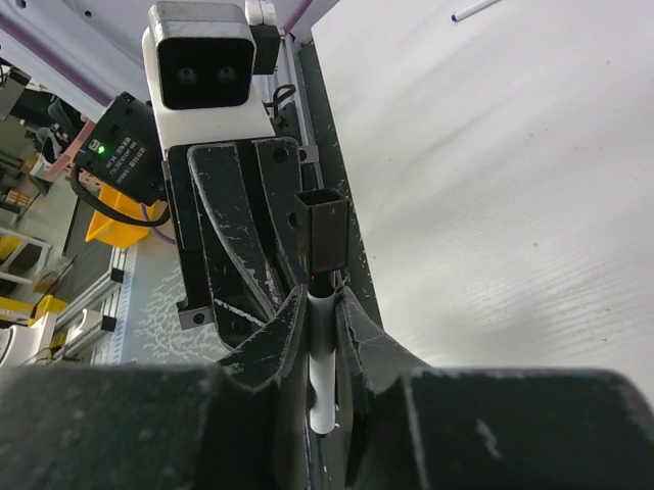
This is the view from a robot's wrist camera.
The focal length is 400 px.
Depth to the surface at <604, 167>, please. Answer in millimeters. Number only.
305
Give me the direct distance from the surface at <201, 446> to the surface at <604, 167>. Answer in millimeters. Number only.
362
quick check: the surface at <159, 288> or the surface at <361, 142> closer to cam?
surface at <361, 142>
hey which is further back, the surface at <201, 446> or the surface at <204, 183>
surface at <204, 183>
